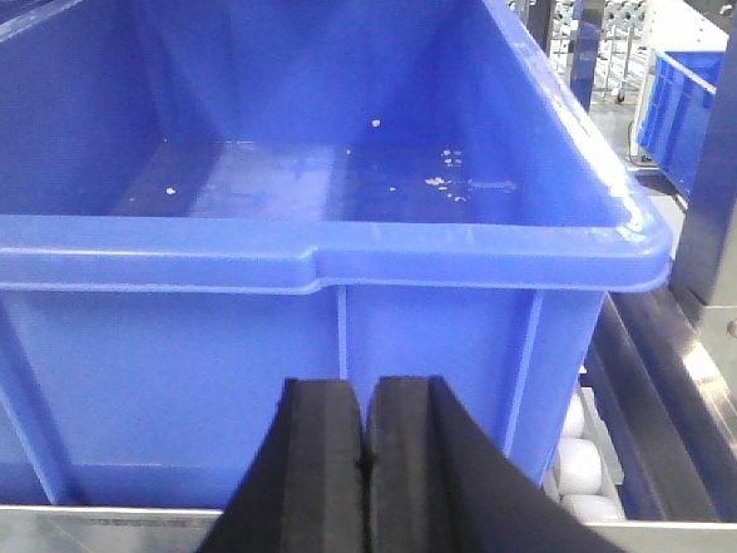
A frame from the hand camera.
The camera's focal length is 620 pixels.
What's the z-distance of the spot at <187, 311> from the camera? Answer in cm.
22.5 cm
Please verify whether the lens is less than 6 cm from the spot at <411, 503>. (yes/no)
no
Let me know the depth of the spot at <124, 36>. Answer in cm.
56.6 cm
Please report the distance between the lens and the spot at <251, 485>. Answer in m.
0.083 m
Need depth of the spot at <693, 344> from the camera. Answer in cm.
36.0 cm
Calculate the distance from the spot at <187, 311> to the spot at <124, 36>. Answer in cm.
44.3 cm
